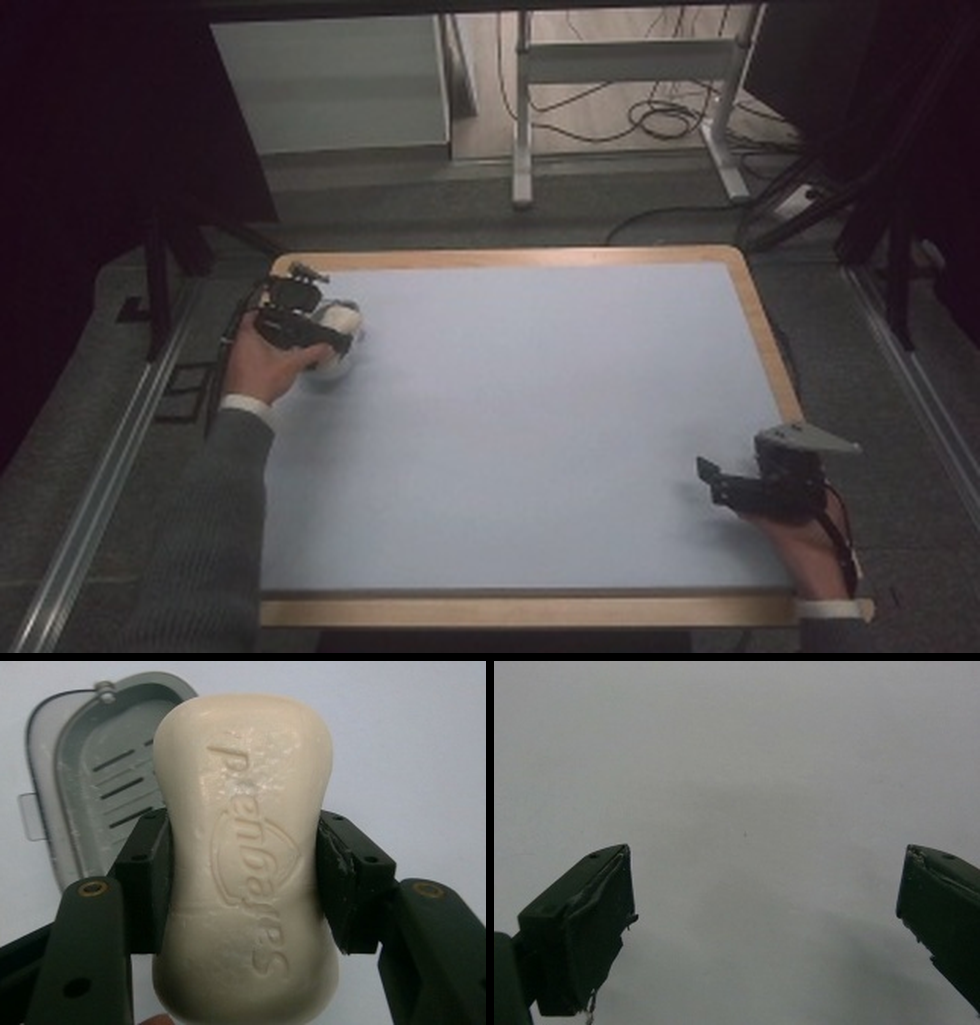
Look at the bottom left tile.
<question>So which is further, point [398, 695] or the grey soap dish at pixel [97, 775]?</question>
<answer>point [398, 695]</answer>
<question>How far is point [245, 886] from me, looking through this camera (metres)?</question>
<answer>0.08 m</answer>
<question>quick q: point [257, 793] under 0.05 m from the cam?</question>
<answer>no</answer>
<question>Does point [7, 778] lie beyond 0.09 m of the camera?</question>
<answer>yes</answer>
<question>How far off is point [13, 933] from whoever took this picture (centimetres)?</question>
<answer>18 cm</answer>
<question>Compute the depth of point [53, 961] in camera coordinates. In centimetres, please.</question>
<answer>5 cm</answer>
